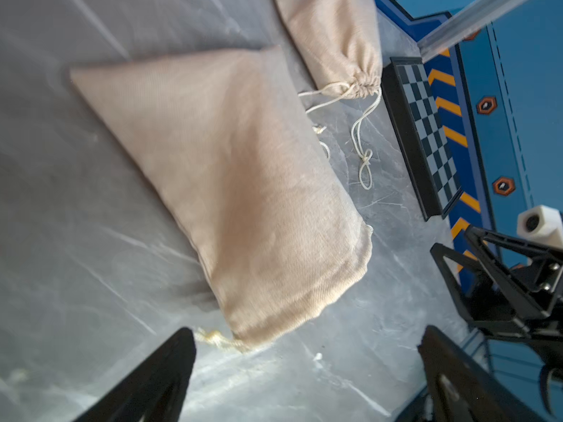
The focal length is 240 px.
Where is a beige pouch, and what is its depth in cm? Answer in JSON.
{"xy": [206, 117], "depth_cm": 20.4}
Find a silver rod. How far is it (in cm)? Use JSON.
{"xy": [436, 40], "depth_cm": 67.9}
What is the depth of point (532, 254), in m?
0.22
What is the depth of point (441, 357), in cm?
8.1
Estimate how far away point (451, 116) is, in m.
0.68
